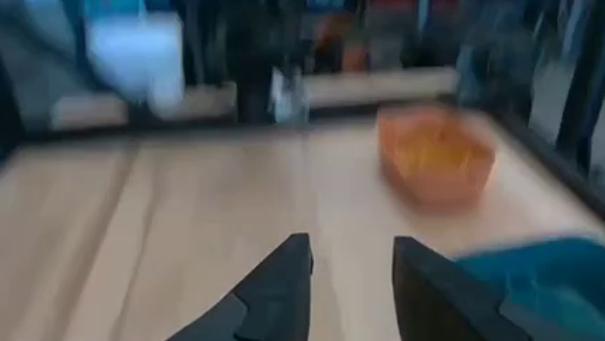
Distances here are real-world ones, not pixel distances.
The segment joining the spot at pixel (24, 243) and the spot at pixel (387, 236) has a length of 0.39 meters.
Of the spot at pixel (417, 182) and the spot at pixel (552, 10), the one farther from the camera is the spot at pixel (552, 10).
Straight-line distance, the spot at pixel (552, 10) to the spot at pixel (373, 210): 3.38 meters.
The spot at pixel (24, 243) has a depth from the camera of 0.49 meters.
